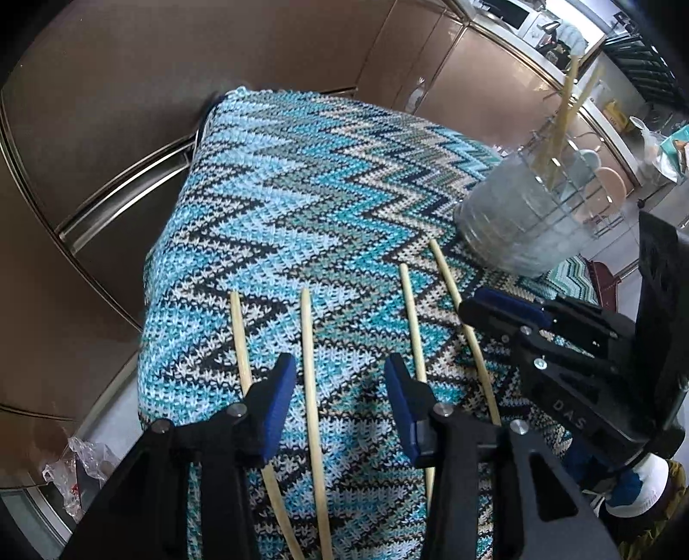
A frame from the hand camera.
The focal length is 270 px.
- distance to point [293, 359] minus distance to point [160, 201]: -13.2 cm
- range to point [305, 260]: 16.0 cm
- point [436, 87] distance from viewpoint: 76.0 cm
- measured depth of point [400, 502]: 11.0 cm
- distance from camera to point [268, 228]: 16.2 cm
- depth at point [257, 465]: 6.2 cm
